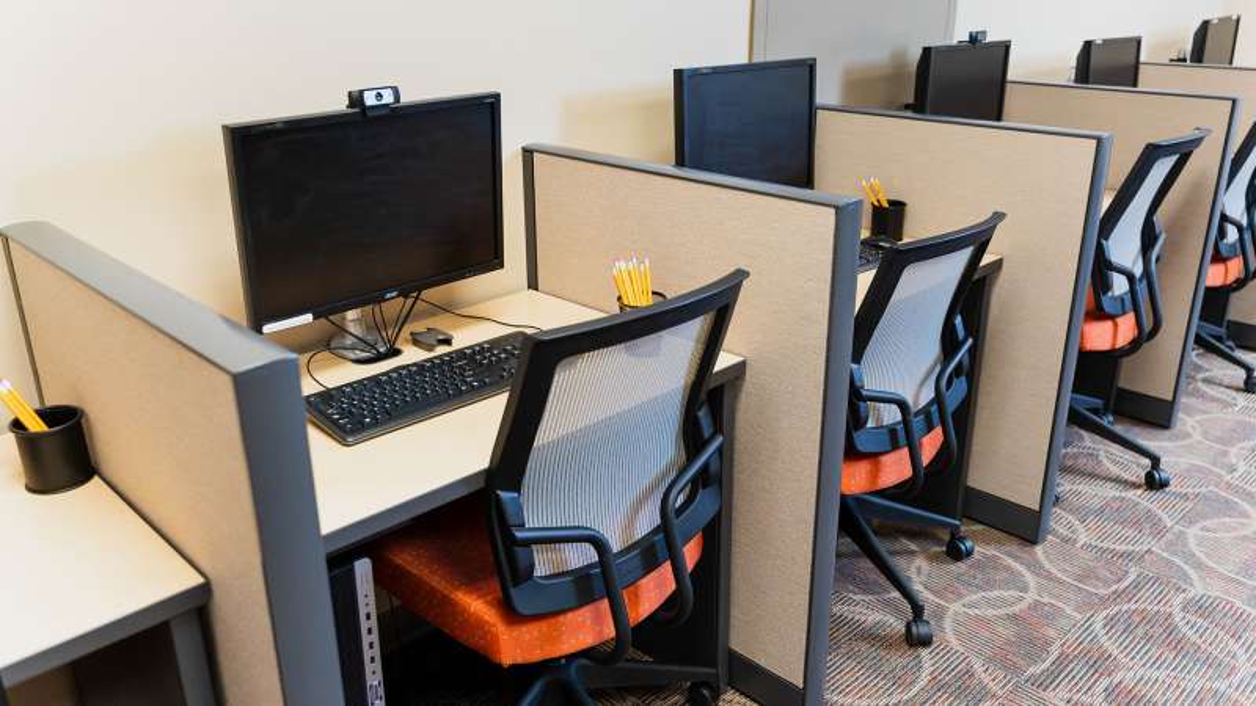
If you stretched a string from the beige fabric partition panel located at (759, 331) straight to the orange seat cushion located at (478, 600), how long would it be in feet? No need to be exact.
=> 2 feet
